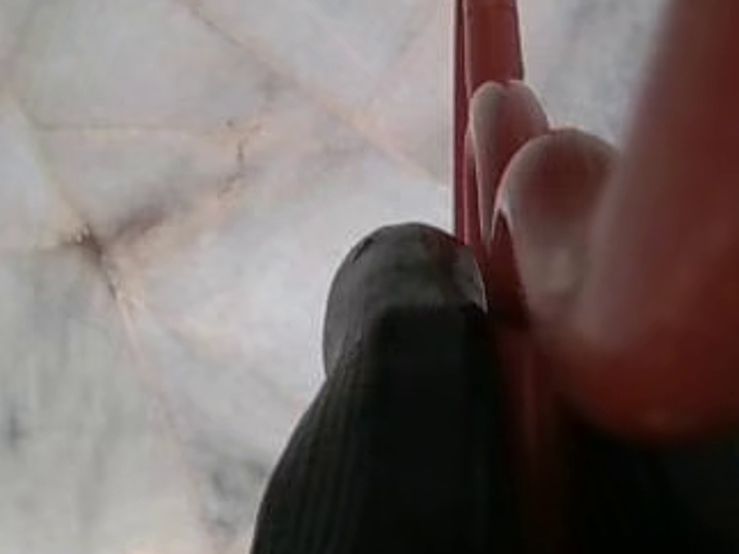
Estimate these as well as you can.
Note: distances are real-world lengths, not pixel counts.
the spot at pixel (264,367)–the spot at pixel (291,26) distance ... 27.7 cm.
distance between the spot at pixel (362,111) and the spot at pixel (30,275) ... 33.7 cm.
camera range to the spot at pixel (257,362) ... 76.9 cm.
